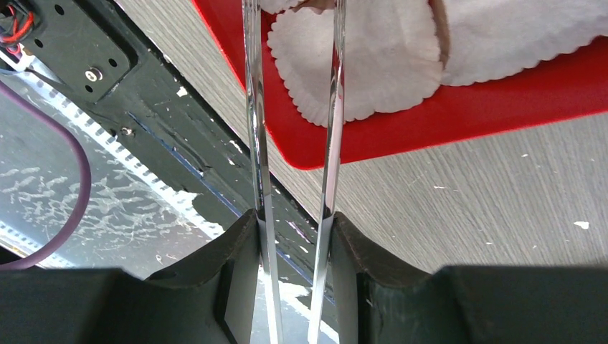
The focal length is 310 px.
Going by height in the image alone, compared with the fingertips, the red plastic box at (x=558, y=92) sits higher.
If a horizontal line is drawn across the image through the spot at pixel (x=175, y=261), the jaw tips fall above it.
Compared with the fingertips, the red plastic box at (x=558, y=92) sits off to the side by 0.11 m right.
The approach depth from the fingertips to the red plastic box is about 0.03 m.
